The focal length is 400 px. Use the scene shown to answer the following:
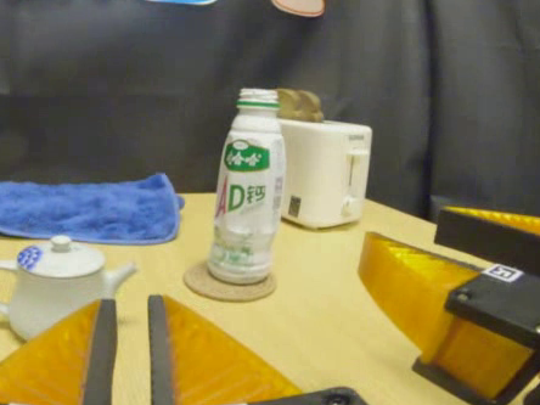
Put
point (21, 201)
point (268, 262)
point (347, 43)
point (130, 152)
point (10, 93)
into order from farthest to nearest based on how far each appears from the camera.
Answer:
1. point (347, 43)
2. point (130, 152)
3. point (10, 93)
4. point (21, 201)
5. point (268, 262)

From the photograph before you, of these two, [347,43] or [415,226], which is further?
[347,43]

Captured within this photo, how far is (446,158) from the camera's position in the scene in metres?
0.72

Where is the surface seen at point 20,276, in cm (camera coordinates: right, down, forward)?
(-16.1, 6.5, 21.8)

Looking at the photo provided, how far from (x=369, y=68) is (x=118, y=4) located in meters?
0.55

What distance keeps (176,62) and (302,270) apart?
1.532 feet

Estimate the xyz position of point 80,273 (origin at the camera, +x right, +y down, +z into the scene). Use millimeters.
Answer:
(-118, 57, 227)

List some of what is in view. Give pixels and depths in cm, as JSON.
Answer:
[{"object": "lidded teapot", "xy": [51, 283], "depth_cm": 21.7}]

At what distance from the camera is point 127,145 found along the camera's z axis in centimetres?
65.0

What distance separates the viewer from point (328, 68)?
31.28 inches

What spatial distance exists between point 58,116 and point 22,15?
221 mm

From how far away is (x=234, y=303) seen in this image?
354 millimetres

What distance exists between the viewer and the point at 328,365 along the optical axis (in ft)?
0.91

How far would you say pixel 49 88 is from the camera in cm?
54.6

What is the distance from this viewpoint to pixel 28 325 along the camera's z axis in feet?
0.72

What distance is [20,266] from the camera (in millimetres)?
216

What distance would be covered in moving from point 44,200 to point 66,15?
372 millimetres

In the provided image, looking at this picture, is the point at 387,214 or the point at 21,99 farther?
the point at 387,214
